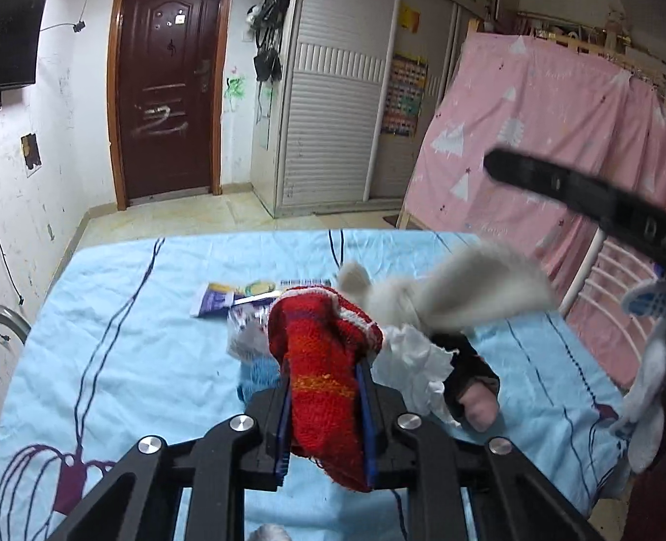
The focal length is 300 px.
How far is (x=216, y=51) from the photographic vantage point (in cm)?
172.3

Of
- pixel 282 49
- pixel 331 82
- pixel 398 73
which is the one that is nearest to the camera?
pixel 282 49

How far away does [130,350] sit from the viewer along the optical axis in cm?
18.7

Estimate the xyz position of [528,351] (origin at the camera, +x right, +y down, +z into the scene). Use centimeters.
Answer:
(19.8, 7.7, 24.9)

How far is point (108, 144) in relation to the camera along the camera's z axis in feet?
5.54

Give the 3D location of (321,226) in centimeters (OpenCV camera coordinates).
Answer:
(-7.6, -30.6, 208.9)

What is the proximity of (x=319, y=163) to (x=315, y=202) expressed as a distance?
301 millimetres

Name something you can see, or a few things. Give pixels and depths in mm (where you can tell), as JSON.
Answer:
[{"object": "snack wrapper", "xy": [233, 295], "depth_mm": 242}, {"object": "blue sheet", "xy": [137, 340], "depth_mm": 197}, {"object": "red knitted sock", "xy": [323, 374], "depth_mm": 89}, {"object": "pink patterned cover", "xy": [544, 153]}, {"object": "blue cloth", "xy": [260, 374], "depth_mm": 164}, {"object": "white rail", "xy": [618, 271]}]

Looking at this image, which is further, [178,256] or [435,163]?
[435,163]

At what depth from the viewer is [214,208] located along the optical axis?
2152mm

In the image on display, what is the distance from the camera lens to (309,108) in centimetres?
174.4

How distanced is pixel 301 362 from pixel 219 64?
2.46 metres

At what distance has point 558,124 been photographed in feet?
3.30

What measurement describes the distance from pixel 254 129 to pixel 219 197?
629 mm

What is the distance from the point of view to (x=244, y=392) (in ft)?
0.52

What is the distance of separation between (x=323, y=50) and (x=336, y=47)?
0.09 meters

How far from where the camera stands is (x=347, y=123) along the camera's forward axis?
6.332ft
